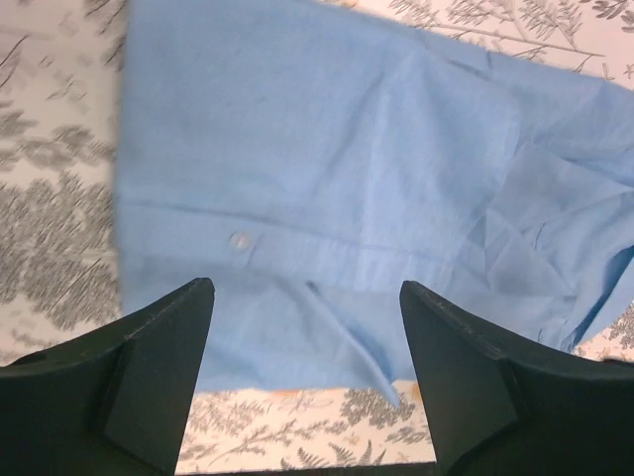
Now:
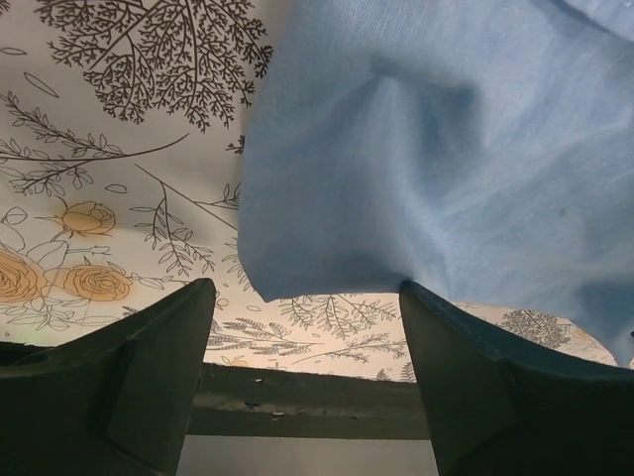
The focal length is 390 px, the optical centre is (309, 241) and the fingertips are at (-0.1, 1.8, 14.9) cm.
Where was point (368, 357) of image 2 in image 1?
[264, 449]
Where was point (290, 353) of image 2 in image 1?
[203, 456]
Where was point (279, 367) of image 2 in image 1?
[200, 470]
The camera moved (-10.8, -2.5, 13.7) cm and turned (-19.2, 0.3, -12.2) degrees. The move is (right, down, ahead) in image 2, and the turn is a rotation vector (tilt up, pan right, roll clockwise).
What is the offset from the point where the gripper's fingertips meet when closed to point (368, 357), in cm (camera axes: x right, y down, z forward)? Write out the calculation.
In image 1: (264, 449)
Lens distortion: small
With the camera's turn undone = (264, 449) rotated by (19.2, -0.3, 12.2) degrees = (241, 290)
Parallax in x = 241 - 368 = -127 px
Pixels from centre = 241 - 309 = -68 px
Depth = (focal length * move right - pixels from centre * move ahead) / parallax = (390 * (-10.8) - (-68) * 13.7) / (-127) = (-4212 - (-931.6)) / (-127) = -3280.4 / (-127) = 25.8 cm
Right of the camera = (x - centre x) * depth / focal length = (368 - 309) * 25.8 / 390 = 3.9 cm
Down from the camera = (y - centre y) * depth / focal length = (357 - 241) * 25.8 / 390 = 7.7 cm
Offset = (right, down, depth) - fingertips = (3.9, 7.7, 25.8) - (-0.1, 1.8, 14.9) = (4.0, 5.9, 10.9) cm
Between the fingers? no
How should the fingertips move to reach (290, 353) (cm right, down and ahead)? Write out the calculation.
In image 1: (203, 456)
Lens distortion: small
With the camera's turn undone = (203, 456) rotated by (19.2, -0.3, 12.2) degrees = (186, 285)
Parallax in x = 186 - 290 = -104 px
Pixels from centre = 186 - 309 = -123 px
Depth = (focal length * move right - pixels from centre * move ahead) / parallax = (390 * (-10.8) - (-123) * 13.7) / (-104) = (-4212 - (-1685.1)) / (-104) = -2526.9 / (-104) = 24.3 cm
Right of the camera = (x - centre x) * depth / focal length = (290 - 309) * 24.3 / 390 = -1.2 cm
Down from the camera = (y - centre y) * depth / focal length = (353 - 241) * 24.3 / 390 = 7.0 cm
Offset = (right, down, depth) - fingertips = (-1.2, 7.0, 24.3) - (-0.1, 1.8, 14.9) = (-1.1, 5.2, 9.4) cm
Between the fingers? no
